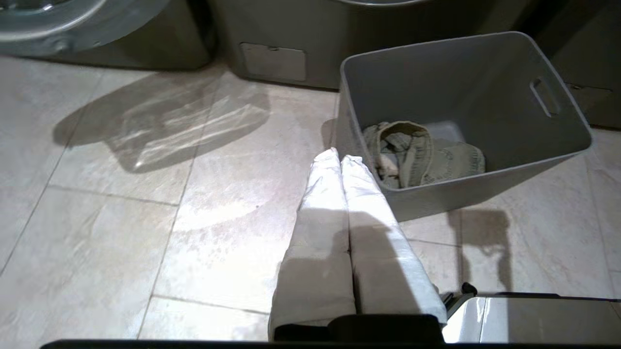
> Quick one: point <31, 88> or point <117, 276>, which is farther out from the camera?
Point <31, 88>.
> Quick one: point <601, 169> or point <558, 91>, which is farther out from the camera?
Point <601, 169>.
> Quick one: point <572, 38> or point <466, 130>, which is farther out from the camera?
Point <466, 130>.
> Please give distance of point <31, 88> from point <117, 276>. No need to be exact. Don't use digits.
Twenty-four inches.
